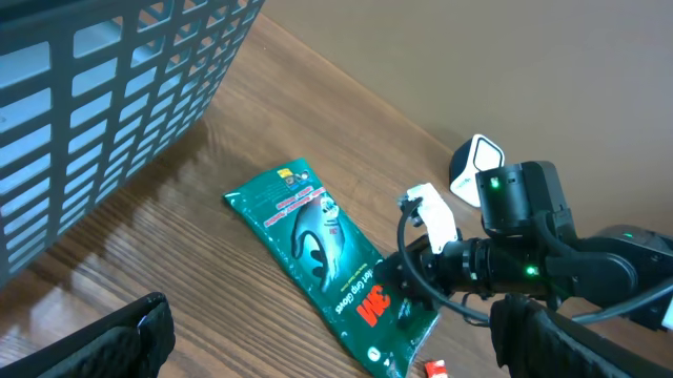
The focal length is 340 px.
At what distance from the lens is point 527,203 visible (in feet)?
1.012

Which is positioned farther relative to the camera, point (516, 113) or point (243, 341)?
point (516, 113)

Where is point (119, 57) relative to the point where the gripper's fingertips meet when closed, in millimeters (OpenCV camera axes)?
(-115, -104, 84)

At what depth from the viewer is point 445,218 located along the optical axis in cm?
38.7

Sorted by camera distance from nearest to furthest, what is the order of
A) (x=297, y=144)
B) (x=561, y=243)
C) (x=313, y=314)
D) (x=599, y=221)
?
(x=561, y=243) → (x=313, y=314) → (x=297, y=144) → (x=599, y=221)

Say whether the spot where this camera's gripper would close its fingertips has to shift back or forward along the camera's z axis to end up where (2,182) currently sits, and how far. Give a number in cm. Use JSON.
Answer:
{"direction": "forward", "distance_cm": 6.8}

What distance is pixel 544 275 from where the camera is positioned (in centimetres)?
29.5

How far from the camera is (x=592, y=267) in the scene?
256 mm

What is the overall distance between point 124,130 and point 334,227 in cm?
26.7

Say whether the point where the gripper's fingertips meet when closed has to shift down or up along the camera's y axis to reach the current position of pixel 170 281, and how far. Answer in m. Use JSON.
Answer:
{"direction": "down", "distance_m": 0.055}

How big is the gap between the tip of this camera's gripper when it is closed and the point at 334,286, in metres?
0.319

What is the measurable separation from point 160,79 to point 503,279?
1.110 feet

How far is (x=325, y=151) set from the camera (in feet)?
1.821

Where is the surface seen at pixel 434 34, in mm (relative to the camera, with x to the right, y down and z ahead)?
(185, -298, 651)

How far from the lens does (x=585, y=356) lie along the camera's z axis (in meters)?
0.064

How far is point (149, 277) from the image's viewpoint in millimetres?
317

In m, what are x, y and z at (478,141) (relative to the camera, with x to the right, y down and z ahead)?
(0.286, -0.098, 0.692)

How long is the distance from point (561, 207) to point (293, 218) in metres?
0.282

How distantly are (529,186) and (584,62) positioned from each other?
1.568 feet

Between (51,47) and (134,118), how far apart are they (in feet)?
0.399

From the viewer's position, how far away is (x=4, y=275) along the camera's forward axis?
24.5 centimetres

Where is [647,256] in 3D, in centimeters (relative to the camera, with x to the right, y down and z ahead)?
(22.0, 4.8, 24.1)

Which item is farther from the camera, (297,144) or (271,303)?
(297,144)

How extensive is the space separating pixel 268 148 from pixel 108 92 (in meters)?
0.286

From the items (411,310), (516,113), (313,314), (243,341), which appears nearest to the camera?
(243,341)

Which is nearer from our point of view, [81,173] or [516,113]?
[81,173]

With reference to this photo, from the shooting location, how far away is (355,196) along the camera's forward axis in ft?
1.744
